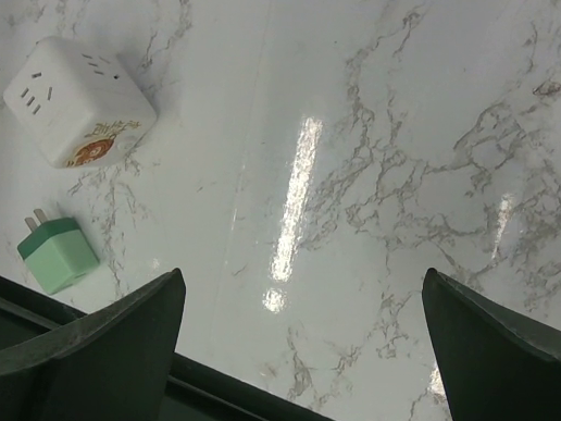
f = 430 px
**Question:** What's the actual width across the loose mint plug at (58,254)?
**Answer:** Probably around 0.05 m.

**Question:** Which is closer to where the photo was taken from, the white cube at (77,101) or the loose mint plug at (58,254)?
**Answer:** The white cube sits closer.

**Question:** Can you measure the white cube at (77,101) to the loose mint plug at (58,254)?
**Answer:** Close to 0.12 m.

